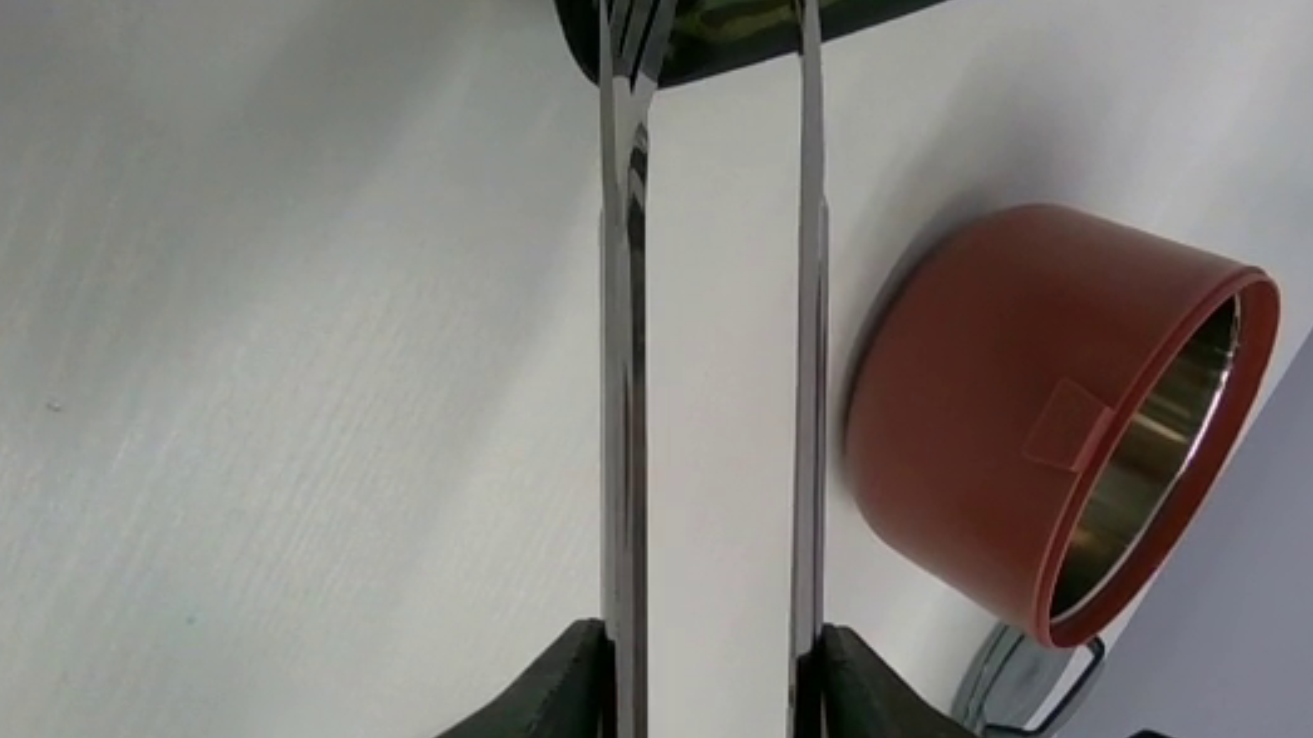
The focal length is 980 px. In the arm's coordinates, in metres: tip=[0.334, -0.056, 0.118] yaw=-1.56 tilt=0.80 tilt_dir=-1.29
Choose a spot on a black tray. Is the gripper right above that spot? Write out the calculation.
Black tray: pixel (734, 16)
Spot straight below the gripper: (360, 377)
Offset right in the picture ≈ 0.089 m
Offset up in the picture ≈ 0.062 m
Picture right, in the arm's axes = (cos(yaw), sin(yaw)) = (cos(-1.56), sin(-1.56)) = (0.011, -1.000)
Picture up, in the arm's axes = (-sin(yaw), cos(yaw)) = (1.000, 0.011)
Move = offset right × picture right + offset up × picture up = 0.089 × (0.011, -1.000) + 0.062 × (1.000, 0.011) = (0.063, -0.088) m
Target = tip + move = (0.334, -0.056) + (0.063, -0.088) = (0.397, -0.144) m
Length of the move = √(0.063² + (-0.088)²) = 0.108 m
Lined up (within 0.02 m)? 0.108 ≥ 0.02, so no
